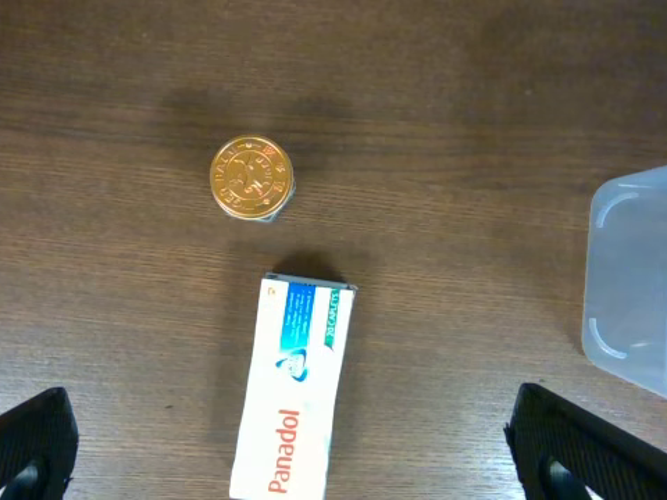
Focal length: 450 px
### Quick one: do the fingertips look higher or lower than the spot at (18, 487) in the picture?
higher

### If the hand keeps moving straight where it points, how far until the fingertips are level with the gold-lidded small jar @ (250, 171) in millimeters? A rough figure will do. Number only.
137

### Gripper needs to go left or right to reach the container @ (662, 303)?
right

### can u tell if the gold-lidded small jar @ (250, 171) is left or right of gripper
left

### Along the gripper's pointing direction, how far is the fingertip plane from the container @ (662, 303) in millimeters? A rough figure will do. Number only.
96

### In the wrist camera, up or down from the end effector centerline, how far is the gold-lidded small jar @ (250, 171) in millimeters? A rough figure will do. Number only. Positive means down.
-12

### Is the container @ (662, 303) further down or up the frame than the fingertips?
up

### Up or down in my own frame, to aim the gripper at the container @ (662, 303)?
down

